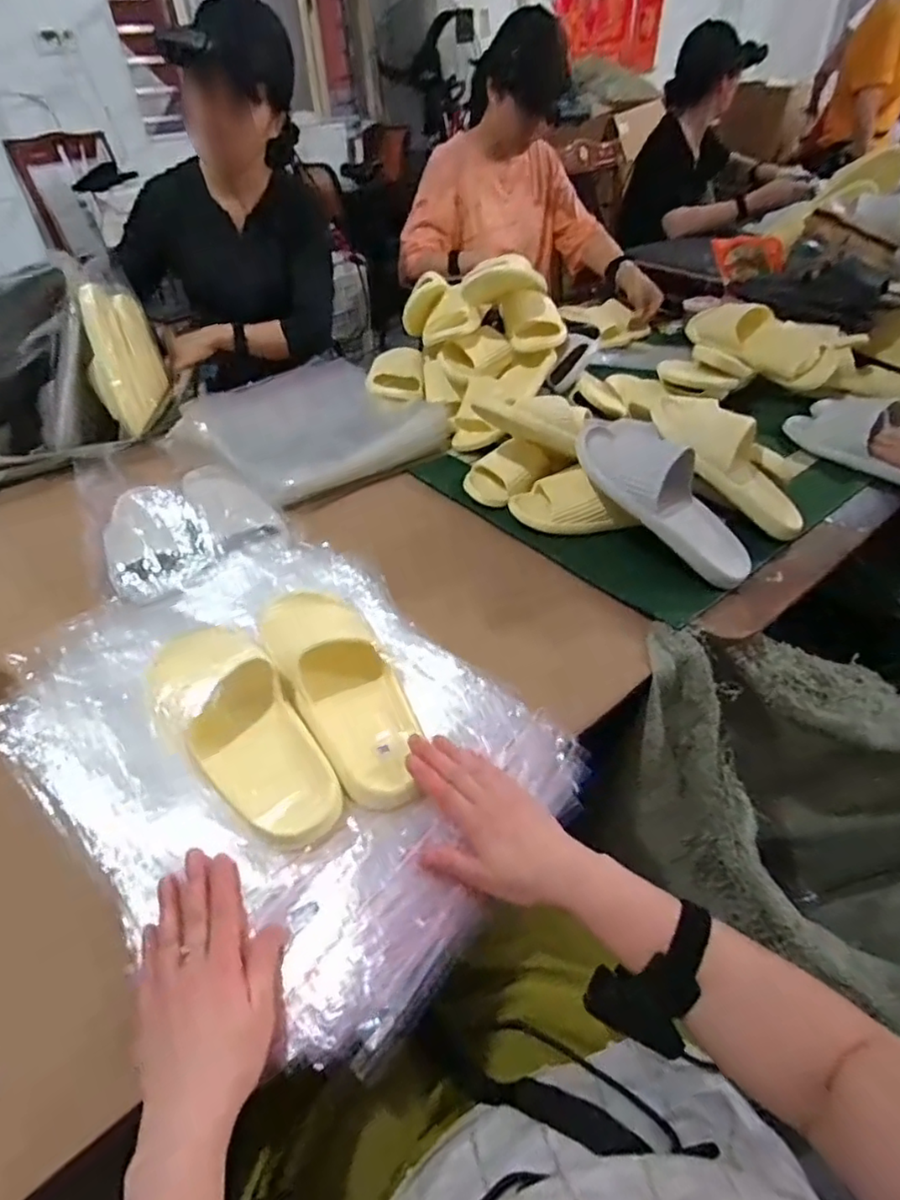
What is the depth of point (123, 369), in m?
1.114
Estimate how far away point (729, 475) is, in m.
0.828
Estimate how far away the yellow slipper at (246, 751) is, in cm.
53.8
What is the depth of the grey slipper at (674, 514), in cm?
79.0
